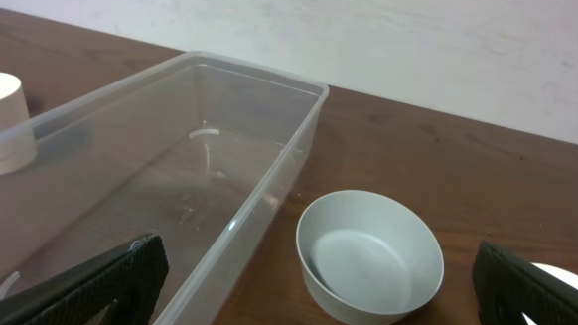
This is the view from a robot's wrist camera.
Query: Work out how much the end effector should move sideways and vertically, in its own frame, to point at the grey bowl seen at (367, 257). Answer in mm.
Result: It's 49 mm right and 150 mm down in the gripper's frame.
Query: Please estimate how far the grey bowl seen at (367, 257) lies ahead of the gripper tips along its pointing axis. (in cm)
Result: Around 16.2 cm forward.
